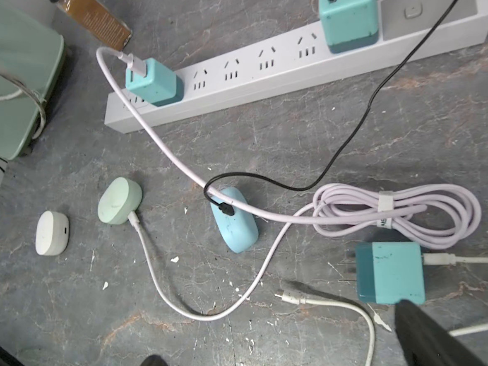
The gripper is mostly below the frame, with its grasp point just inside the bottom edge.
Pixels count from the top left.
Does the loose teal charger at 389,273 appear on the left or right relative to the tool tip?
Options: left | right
right

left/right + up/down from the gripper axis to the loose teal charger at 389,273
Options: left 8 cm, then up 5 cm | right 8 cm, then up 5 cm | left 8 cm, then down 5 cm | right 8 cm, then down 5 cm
right 8 cm, then down 5 cm

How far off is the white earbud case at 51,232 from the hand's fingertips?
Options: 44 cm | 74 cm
44 cm

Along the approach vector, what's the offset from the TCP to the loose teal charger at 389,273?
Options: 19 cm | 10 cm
10 cm

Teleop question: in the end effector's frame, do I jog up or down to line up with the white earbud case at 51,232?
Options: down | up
down

